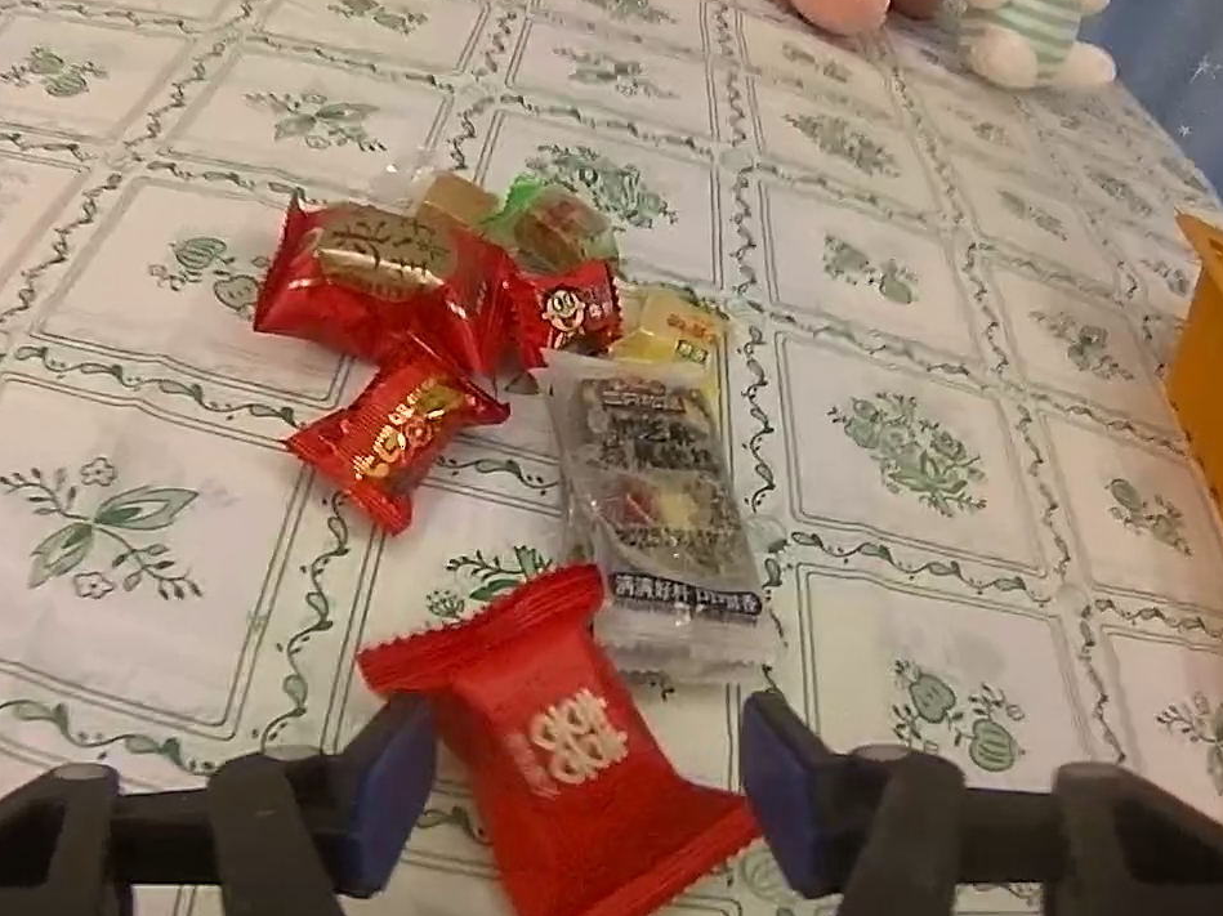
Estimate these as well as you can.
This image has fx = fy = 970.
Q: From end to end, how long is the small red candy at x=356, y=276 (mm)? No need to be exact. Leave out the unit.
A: 59
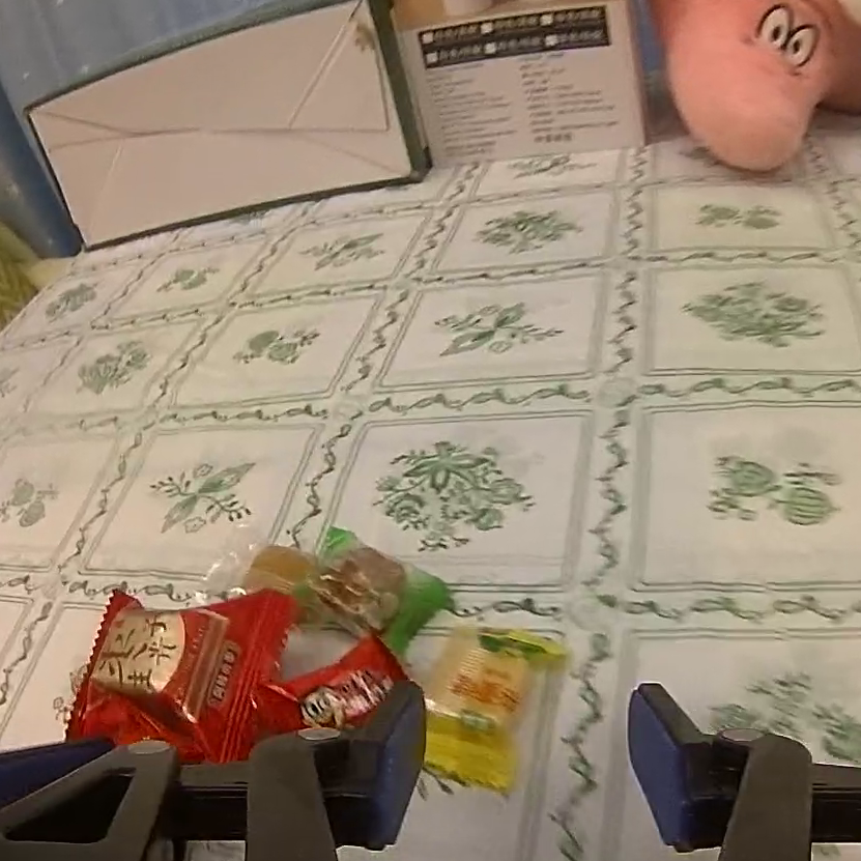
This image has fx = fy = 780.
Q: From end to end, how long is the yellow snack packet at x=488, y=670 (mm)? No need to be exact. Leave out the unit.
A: 41
